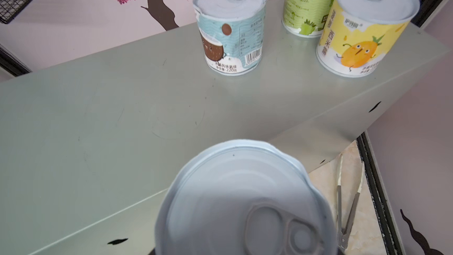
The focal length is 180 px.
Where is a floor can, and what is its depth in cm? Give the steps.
Position in the image: (371, 14)
Opposite edges: (328, 15), (396, 39)
Size in the image = √((396 − 328)² + (39 − 15)²) = 72 px
Actual size ≈ 6.9 cm
Depth = focal length × actual size / size in the image = 180 × 6.9 / 72 = 17.2 cm
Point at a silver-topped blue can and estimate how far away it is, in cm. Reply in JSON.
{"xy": [229, 8], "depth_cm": 17.1}
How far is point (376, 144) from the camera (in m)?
0.575
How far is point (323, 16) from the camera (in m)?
0.220
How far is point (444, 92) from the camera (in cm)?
37.7
